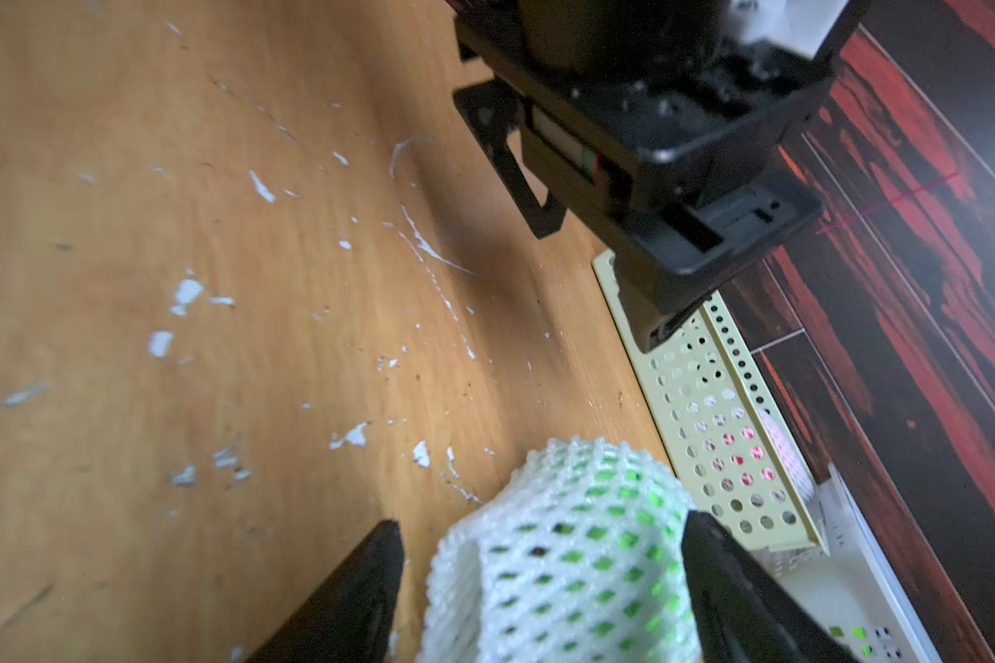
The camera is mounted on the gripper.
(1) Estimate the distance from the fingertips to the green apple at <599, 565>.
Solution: 2.0cm away.
